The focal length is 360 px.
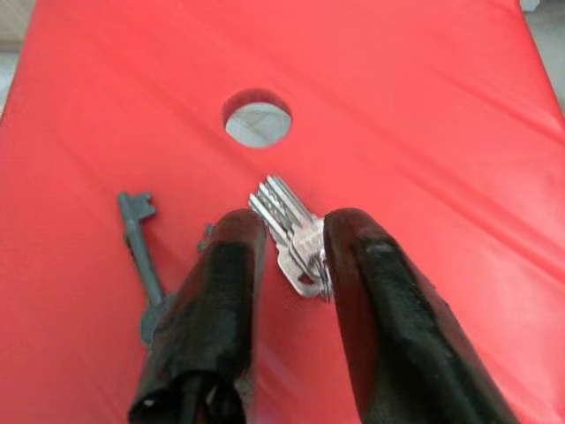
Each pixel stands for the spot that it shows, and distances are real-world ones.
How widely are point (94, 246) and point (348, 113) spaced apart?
0.12 m

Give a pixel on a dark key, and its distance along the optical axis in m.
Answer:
[139, 243], 0.136 m

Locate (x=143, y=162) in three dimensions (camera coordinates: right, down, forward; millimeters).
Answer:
(-60, -20, 156)

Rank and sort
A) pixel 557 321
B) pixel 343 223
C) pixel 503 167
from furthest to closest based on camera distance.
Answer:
1. pixel 503 167
2. pixel 557 321
3. pixel 343 223

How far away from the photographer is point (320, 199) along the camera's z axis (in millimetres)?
144

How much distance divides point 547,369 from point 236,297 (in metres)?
0.11

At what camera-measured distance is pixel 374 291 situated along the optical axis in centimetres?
6.2

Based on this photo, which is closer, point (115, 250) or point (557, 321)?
point (557, 321)

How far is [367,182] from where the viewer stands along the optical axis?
0.472 feet

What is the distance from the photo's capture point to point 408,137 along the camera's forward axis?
0.488 feet

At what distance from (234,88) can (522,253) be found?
0.14m

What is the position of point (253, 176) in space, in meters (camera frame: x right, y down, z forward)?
(-0.011, -0.014, 0.150)

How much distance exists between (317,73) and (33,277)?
146 mm

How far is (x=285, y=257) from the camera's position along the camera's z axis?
134mm

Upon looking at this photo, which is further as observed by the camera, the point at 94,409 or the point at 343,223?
the point at 94,409

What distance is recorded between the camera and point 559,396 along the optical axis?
11.2cm

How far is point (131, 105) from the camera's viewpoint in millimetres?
168

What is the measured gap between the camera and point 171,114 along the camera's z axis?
0.540ft
